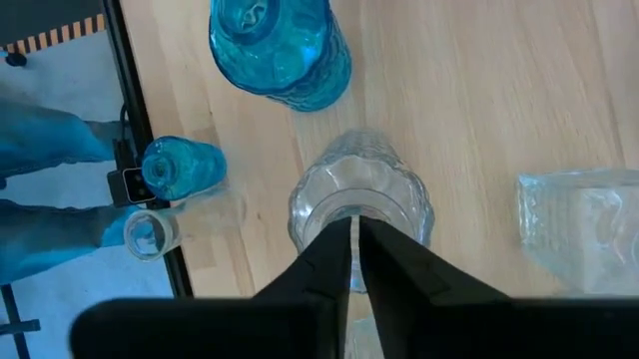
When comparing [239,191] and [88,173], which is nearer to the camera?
[239,191]

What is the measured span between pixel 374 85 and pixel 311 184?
0.14m

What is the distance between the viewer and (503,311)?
3.8cm

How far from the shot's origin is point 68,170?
1.36 m

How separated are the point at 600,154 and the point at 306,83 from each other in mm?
186

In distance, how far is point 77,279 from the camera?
1523 mm

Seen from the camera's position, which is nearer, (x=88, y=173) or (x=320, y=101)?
(x=320, y=101)

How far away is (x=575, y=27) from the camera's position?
0.19m

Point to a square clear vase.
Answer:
(585, 228)

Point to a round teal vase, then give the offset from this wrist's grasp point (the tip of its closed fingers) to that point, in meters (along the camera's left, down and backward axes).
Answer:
(282, 49), offset (0.027, -0.076, -0.035)

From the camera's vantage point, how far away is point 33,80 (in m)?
1.47

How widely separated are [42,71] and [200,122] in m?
1.56

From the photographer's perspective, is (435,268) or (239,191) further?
(239,191)

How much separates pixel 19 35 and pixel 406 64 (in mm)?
1985

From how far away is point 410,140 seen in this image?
22.2cm

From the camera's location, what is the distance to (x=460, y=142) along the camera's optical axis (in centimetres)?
21.5

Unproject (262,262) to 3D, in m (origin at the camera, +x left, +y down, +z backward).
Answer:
(0.072, 0.109, -0.415)

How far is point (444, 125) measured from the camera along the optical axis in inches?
8.52

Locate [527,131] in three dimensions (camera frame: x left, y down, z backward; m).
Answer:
(-0.134, -0.030, -0.206)
